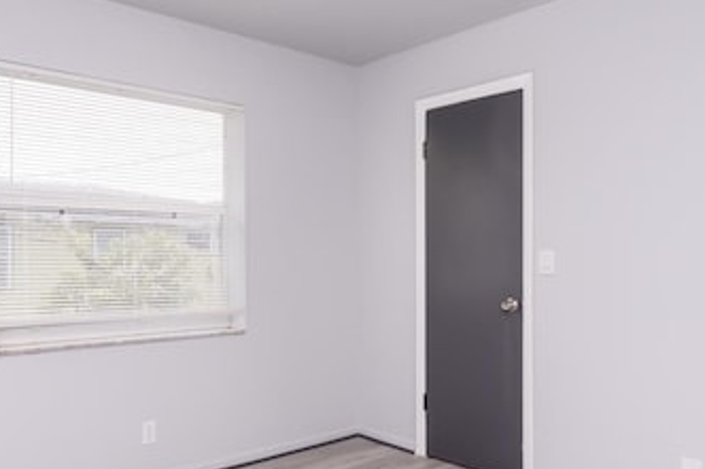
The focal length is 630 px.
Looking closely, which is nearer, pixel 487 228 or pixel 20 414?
pixel 20 414

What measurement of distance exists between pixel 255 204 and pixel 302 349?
0.99 metres

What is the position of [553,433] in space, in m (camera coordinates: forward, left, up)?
(3.39, -1.03, -1.05)

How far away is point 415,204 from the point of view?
4061 mm

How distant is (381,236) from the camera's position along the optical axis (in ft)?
14.0

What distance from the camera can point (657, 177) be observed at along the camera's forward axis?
3097 millimetres

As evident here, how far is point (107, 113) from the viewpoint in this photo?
320 cm

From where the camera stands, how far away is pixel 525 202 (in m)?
3.54

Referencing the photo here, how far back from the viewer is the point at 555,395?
339cm

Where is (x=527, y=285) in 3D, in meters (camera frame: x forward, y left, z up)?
(3.51, -0.92, -0.28)

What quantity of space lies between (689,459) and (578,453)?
0.50 meters

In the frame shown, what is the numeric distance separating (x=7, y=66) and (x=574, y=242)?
2.90 metres

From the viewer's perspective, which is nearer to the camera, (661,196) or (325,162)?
(661,196)

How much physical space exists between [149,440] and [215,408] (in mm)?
443

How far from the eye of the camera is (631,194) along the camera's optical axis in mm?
3174

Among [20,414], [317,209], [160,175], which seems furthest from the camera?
[317,209]

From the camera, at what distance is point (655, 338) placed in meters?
3.07

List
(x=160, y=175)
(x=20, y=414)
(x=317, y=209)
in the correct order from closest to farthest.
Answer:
(x=20, y=414)
(x=160, y=175)
(x=317, y=209)

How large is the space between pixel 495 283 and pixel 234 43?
6.77ft

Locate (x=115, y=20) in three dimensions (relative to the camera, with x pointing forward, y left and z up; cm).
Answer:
(318, 124, 111)

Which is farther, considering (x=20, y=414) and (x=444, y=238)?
(x=444, y=238)

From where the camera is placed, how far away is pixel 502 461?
357 centimetres

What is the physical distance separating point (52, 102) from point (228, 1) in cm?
104
